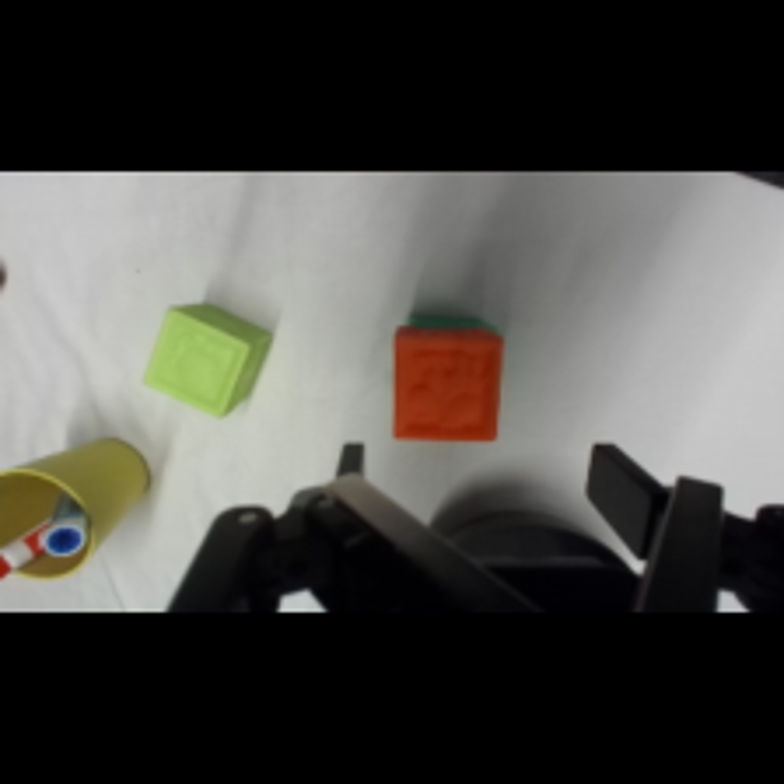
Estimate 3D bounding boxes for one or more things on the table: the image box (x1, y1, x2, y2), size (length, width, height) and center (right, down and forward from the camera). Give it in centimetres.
- lime green block: [144, 304, 273, 416], [6.1, 6.1, 4.9], [-12.1, -2.5, 29.4] cm

